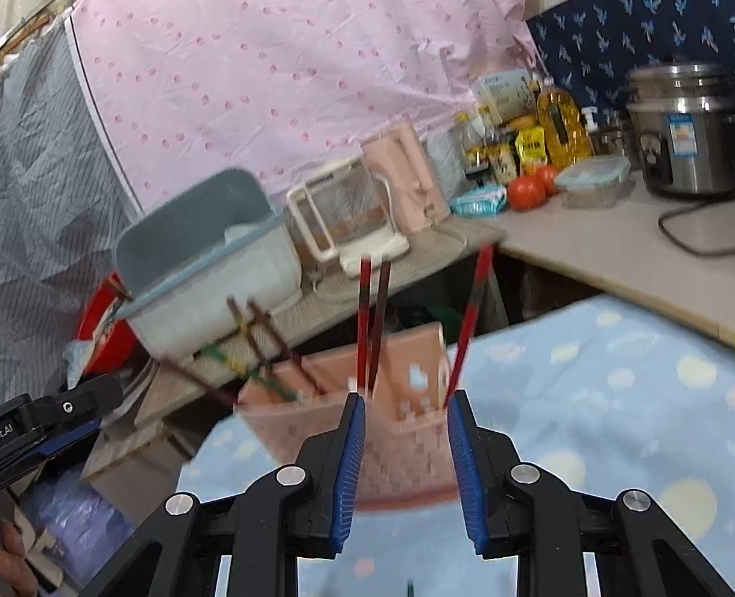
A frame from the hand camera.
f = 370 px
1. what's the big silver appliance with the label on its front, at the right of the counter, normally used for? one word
cooking
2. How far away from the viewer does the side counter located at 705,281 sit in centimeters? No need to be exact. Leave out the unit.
32
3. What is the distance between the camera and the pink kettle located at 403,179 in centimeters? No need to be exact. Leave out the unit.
79
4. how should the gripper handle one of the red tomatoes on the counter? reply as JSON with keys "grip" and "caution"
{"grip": "light, even pressure around the sides", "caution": "soft skin, don't squeeze or drop it"}
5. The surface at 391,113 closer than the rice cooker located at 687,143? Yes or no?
No.
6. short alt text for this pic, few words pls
Gripper facing a pink container of sticks
